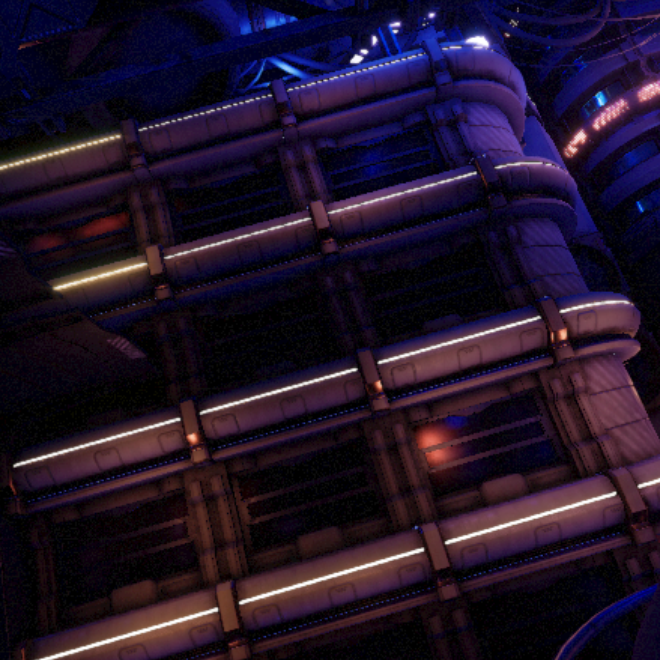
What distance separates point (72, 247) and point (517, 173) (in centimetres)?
1385

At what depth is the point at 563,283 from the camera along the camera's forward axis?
48.5 feet

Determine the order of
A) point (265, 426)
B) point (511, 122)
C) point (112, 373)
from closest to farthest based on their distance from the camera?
point (112, 373) → point (265, 426) → point (511, 122)

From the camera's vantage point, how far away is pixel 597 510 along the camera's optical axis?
1119 centimetres

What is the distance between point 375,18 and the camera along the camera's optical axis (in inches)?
238

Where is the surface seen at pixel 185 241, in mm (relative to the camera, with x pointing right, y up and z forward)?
(-4622, 2742, 15559)

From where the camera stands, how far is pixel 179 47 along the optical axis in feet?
54.2

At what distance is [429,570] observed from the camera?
1084 centimetres

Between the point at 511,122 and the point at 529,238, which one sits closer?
the point at 529,238

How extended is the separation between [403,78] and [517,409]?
10822mm

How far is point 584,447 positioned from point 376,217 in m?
8.36

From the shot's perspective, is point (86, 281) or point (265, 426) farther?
point (86, 281)

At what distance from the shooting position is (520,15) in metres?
29.7

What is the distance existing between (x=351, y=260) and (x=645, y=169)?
24.7 meters

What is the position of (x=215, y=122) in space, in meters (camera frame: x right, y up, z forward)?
(-3.58, 6.33, 15.61)

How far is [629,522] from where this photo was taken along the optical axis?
1117 cm

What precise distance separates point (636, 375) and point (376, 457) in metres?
14.5

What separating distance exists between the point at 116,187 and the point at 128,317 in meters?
4.62

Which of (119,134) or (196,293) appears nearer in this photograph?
(196,293)

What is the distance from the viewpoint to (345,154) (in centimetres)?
1660

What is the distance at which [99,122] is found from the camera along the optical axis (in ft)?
53.7

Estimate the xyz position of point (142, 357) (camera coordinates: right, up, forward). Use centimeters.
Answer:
(-434, -66, 1093)

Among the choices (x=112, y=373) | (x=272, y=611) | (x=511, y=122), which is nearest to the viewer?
(x=272, y=611)
